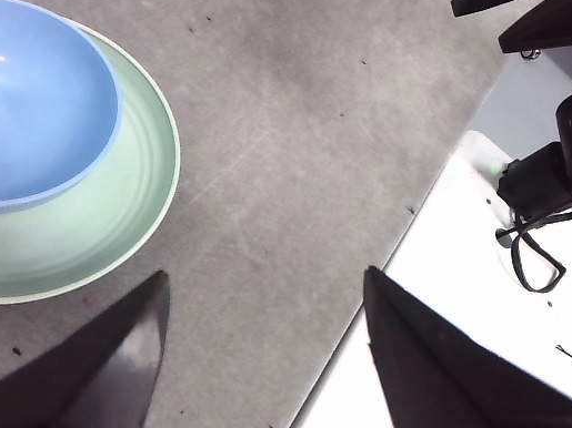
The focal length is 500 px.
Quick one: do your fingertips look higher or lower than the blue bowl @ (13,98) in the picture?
Lower
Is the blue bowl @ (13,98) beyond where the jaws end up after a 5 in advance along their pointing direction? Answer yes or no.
Yes
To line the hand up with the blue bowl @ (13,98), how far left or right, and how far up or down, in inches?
6.1 in to the left, 0.0 in up
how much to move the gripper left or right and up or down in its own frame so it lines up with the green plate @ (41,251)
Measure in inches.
5.2 in to the left, 3.1 in down
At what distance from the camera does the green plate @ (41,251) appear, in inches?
11.5 in
